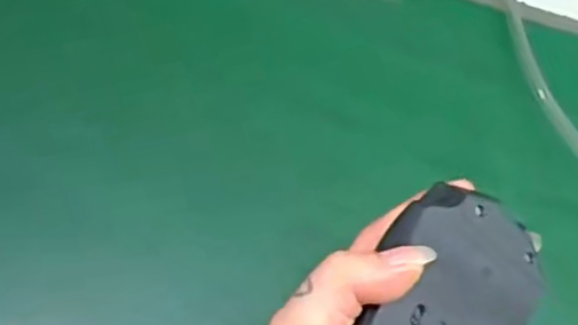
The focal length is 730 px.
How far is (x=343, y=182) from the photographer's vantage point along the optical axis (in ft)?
1.385

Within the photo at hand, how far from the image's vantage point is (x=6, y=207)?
0.406m

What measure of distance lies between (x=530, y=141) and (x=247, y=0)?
0.188 meters

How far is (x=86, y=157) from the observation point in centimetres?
42.6

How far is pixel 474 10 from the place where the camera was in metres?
0.464

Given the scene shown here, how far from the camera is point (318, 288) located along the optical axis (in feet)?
0.880

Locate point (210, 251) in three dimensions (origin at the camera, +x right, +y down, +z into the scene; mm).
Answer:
(-44, 49, 401)

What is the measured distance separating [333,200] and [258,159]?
4.9 centimetres

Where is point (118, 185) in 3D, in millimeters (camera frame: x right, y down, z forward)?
(-100, 14, 418)

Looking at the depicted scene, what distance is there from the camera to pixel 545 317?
1.407ft

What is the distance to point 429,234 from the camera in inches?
11.43

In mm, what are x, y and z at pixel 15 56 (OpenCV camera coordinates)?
(-176, -68, 446)

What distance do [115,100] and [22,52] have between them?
0.072m

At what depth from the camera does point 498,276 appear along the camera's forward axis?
1.006ft

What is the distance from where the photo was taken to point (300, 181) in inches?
16.49
